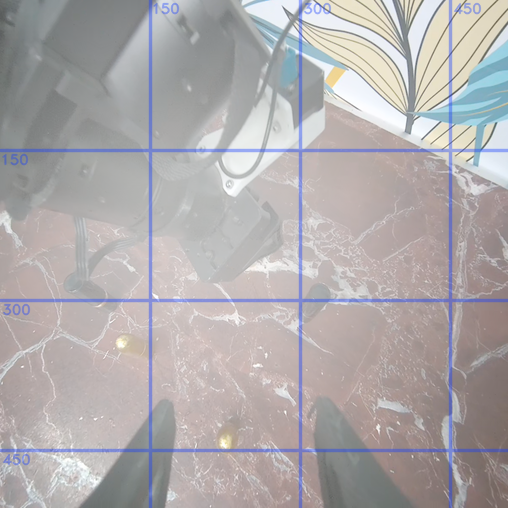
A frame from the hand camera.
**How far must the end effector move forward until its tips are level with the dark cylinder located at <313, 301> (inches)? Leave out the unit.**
6.4

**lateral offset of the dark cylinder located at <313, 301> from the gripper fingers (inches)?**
right by 2.6

